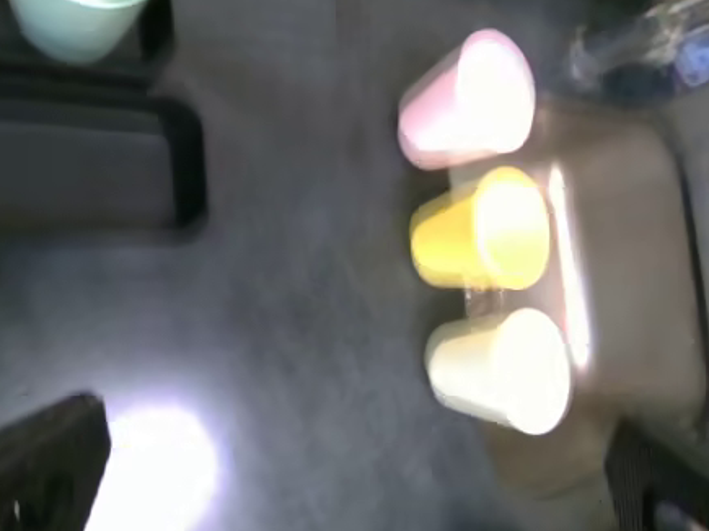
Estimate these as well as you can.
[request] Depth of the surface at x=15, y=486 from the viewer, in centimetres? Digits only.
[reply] 6.9
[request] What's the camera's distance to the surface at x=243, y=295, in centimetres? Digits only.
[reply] 34.8
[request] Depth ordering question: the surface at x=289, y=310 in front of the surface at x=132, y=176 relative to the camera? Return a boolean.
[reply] false
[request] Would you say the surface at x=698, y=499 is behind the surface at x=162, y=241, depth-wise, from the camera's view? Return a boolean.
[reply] false
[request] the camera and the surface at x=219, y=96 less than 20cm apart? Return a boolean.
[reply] false
